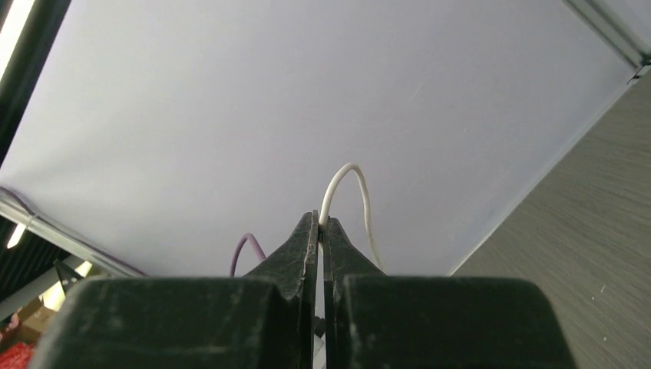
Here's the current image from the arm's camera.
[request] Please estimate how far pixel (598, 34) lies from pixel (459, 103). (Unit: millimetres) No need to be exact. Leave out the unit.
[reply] 283
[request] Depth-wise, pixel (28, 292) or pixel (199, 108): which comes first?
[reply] pixel (199, 108)
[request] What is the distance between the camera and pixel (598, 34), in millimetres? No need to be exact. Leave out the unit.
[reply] 634
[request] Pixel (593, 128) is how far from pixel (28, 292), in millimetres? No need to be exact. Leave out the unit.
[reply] 4900
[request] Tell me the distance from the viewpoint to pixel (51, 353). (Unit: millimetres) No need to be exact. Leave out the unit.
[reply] 30
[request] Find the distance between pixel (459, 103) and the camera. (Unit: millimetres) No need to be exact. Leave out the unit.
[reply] 677
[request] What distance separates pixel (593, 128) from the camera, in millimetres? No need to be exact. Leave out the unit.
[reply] 614
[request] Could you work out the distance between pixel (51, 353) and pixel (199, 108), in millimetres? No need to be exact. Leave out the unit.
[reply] 710
